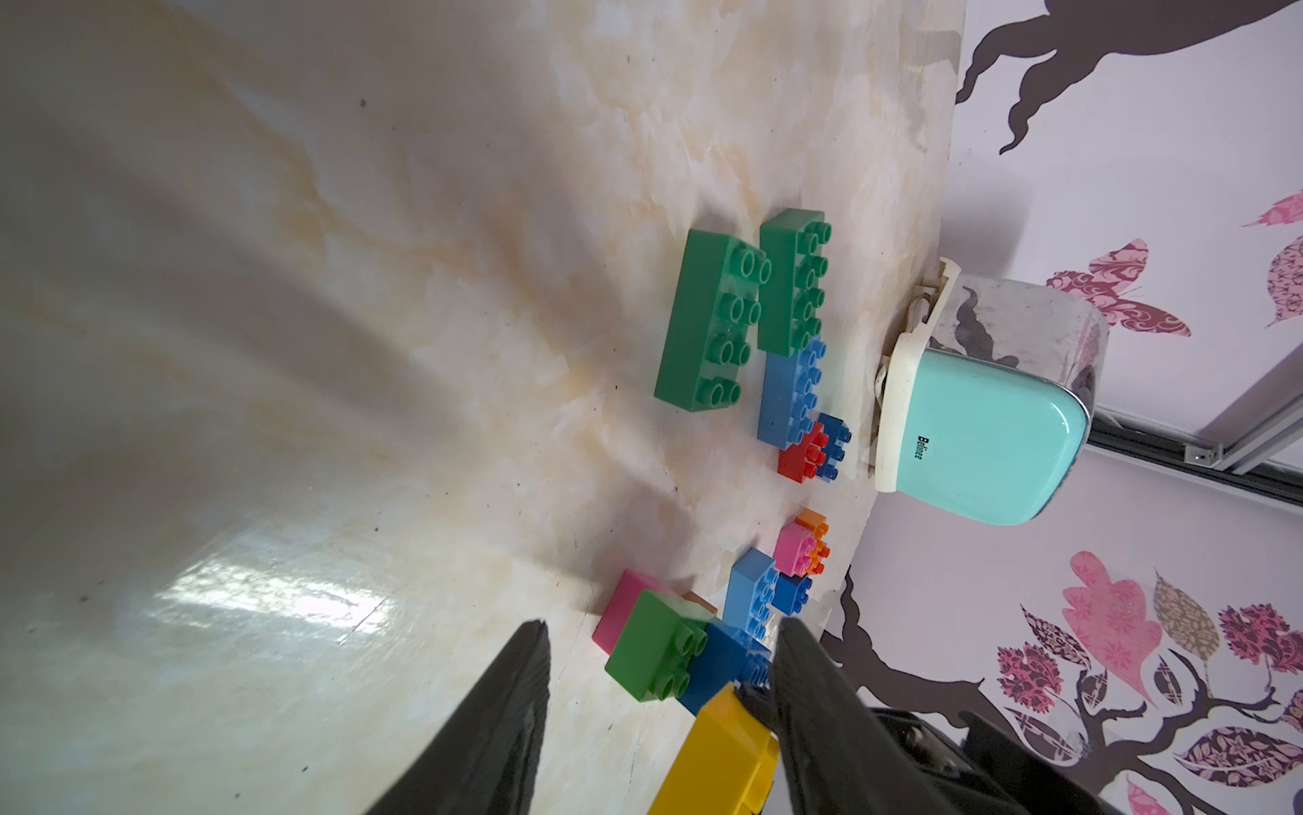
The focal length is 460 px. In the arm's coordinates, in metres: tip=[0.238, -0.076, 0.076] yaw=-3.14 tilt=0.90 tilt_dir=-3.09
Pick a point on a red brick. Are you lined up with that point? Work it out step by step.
Red brick: at (805, 460)
Spot straight below the gripper: (482, 518)
Error right in the picture ≈ 0.227 m
Error up in the picture ≈ -0.088 m (measured parallel to the ground, though from here the point appears above the landing spot)
Picture right, in the arm's axes = (cos(yaw), sin(yaw)) = (cos(-3.14), sin(-3.14)) = (-1.000, -0.002)
Picture up, in the arm's axes = (-sin(yaw), cos(yaw)) = (0.002, -1.000)
Move = error right × picture right + error up × picture up = 0.227 × (-1.000, -0.002) + (-0.088) × (0.002, -1.000) = (-0.227, 0.088) m
New position = tip + move = (0.238, -0.076) + (-0.227, 0.088) = (0.011, 0.012) m
Distance to move = √((-0.227)² + 0.088²) = 0.243 m
Lined up (within 0.02 m)? 0.243 ≥ 0.02, so no
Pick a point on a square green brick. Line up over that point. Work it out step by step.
Square green brick: at (655, 648)
Spot straight below the gripper: (482, 518)
Error right in the picture ≈ 0.040 m
Error up in the picture ≈ -0.066 m
Picture right, in the arm's axes = (cos(yaw), sin(yaw)) = (cos(-3.14), sin(-3.14)) = (-1.000, -0.002)
Picture up, in the arm's axes = (-sin(yaw), cos(yaw)) = (0.002, -1.000)
Move = error right × picture right + error up × picture up = 0.040 × (-1.000, -0.002) + (-0.066) × (0.002, -1.000) = (-0.040, 0.066) m
New position = tip + move = (0.238, -0.076) + (-0.040, 0.066) = (0.198, -0.010) m
Distance to move = √((-0.040)² + 0.066²) = 0.077 m
Already lined up (within 0.02 m)? 0.077 ≥ 0.02, so no
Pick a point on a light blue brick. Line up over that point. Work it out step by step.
Light blue brick: at (787, 396)
Spot straight below the gripper: (482, 518)
Error right in the picture ≈ 0.181 m
Error up in the picture ≈ -0.026 m (measured parallel to the ground, though from here the point appears above the landing spot)
Picture right, in the arm's axes = (cos(yaw), sin(yaw)) = (cos(-3.14), sin(-3.14)) = (-1.000, -0.002)
Picture up, in the arm's axes = (-sin(yaw), cos(yaw)) = (0.002, -1.000)
Move = error right × picture right + error up × picture up = 0.181 × (-1.000, -0.002) + (-0.026) × (0.002, -1.000) = (-0.181, 0.026) m
New position = tip + move = (0.238, -0.076) + (-0.181, 0.026) = (0.057, -0.050) m
Distance to move = √((-0.181)² + 0.026²) = 0.183 m
Already lined up (within 0.02 m)? 0.183 ≥ 0.02, so no
